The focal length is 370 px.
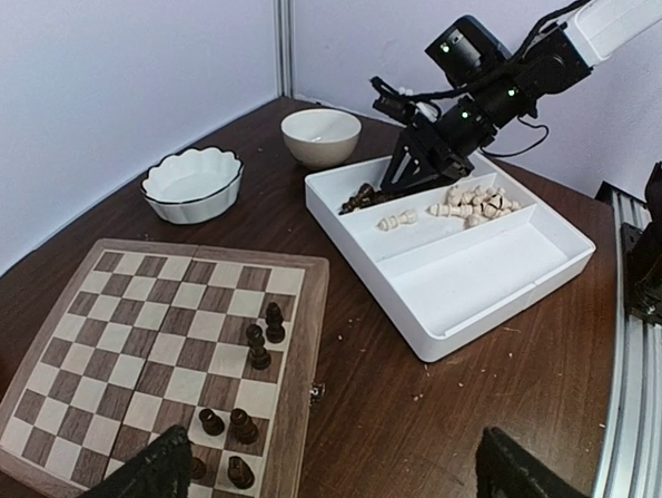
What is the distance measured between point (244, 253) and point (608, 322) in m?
0.422

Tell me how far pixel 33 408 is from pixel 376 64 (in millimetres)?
768

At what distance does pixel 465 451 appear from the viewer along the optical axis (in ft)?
0.851

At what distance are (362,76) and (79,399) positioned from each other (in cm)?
73.2

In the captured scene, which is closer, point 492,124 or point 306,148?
point 492,124

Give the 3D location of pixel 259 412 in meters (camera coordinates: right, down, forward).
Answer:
(-0.054, 0.124, 0.263)

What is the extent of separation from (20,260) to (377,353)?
50.0 cm

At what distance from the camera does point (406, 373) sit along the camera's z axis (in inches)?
12.38

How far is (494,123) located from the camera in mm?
373

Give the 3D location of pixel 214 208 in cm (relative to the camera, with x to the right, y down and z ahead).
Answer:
(-14.6, -5.0, 45.1)

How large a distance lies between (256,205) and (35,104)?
353 millimetres

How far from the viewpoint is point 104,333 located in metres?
0.305

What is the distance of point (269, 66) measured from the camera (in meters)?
0.758

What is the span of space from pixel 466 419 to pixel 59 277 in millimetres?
483

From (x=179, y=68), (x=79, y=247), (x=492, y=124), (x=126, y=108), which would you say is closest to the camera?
(x=492, y=124)

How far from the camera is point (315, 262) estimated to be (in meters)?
0.378

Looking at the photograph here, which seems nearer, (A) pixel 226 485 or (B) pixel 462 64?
(A) pixel 226 485

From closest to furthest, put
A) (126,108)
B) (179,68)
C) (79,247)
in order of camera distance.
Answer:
(79,247) → (126,108) → (179,68)

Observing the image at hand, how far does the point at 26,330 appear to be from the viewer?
1.072ft

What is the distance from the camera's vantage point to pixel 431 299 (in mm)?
370

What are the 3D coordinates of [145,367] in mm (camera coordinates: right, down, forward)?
(-159, 100, 283)

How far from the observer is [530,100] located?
0.333 meters

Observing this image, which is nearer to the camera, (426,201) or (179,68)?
(426,201)
